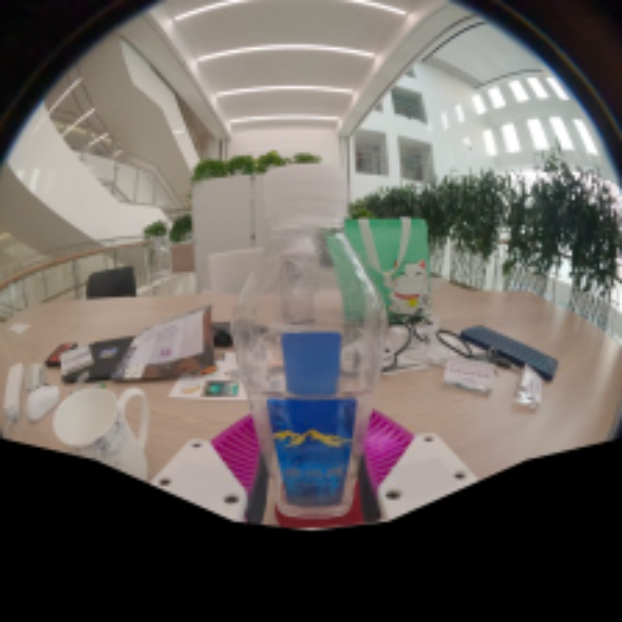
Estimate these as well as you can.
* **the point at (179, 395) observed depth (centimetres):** 30
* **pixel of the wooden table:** (487, 420)
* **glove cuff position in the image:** not in frame
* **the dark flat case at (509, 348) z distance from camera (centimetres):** 39
